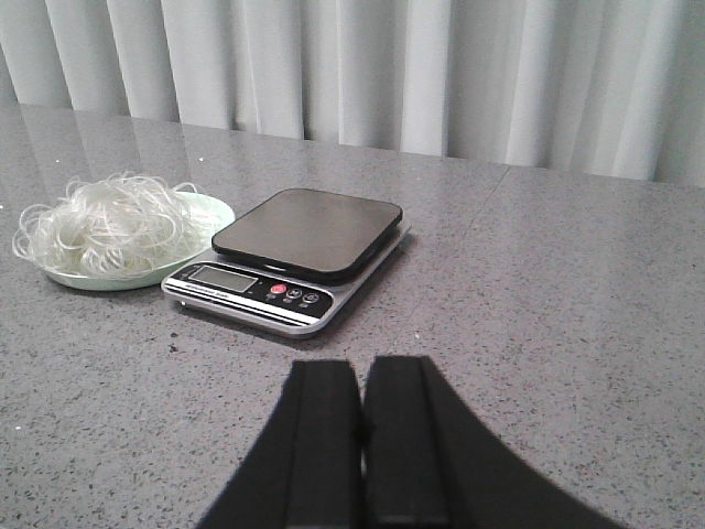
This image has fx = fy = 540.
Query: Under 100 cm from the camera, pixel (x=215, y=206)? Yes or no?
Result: yes
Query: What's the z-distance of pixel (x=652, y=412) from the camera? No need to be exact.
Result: 34 cm
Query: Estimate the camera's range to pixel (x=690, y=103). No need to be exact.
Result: 64 cm
